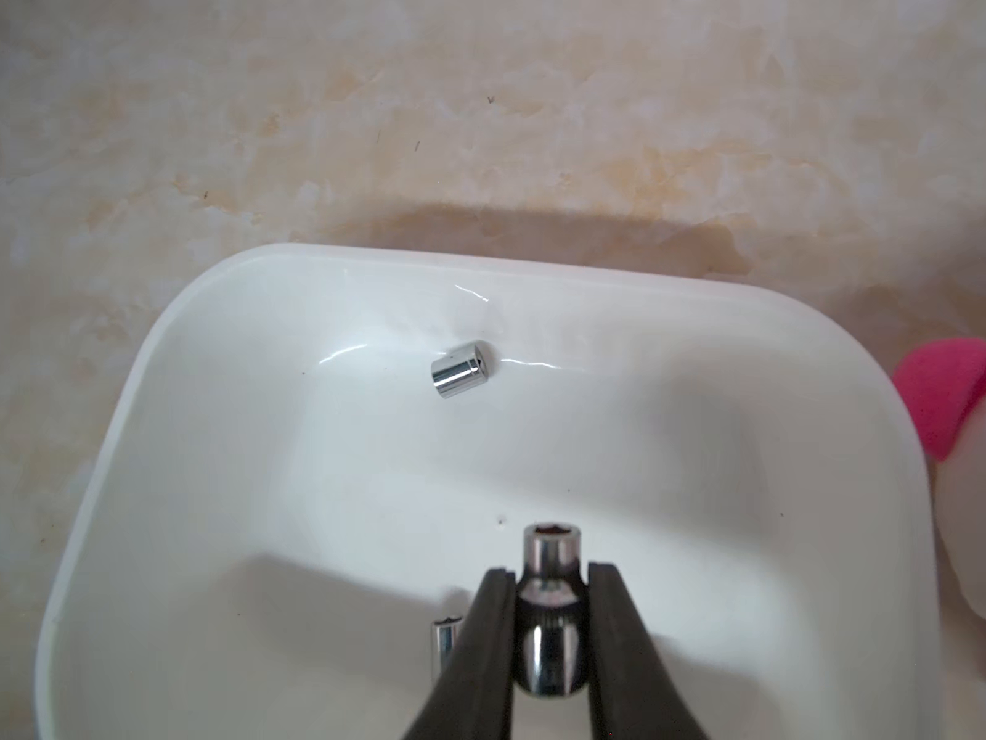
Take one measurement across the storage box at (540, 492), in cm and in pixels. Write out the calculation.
Real span ≈ 25.0 cm
Edge pixels: (87, 492), (927, 492)
Apparent span = 927 - 87 = 840 px
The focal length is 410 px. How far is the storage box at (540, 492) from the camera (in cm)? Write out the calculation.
Depth = focal length · real span / apparent span = 410 · 25.0 / 840 = 12.2 cm
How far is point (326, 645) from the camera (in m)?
0.176
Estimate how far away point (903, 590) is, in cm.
10.1
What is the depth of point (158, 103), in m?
0.269
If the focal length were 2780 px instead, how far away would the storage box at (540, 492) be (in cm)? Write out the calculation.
Depth = focal length · real span / apparent span = 2780 · 25.0 / 840 = 82.7 cm
